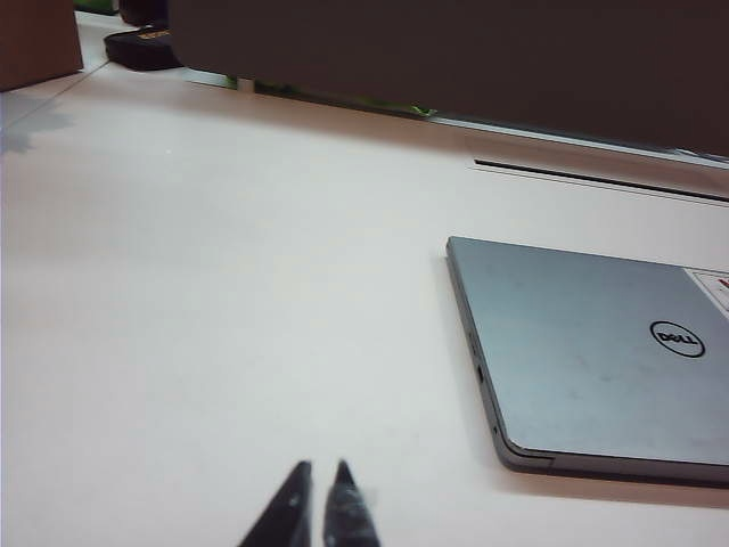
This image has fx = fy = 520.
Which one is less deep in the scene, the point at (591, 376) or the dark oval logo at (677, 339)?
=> the point at (591, 376)
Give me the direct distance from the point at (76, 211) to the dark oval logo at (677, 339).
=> approximately 48.8 cm
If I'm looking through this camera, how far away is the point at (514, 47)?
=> approximately 69.4 cm
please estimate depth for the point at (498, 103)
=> approximately 74.1 cm
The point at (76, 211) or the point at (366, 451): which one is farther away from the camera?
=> the point at (76, 211)
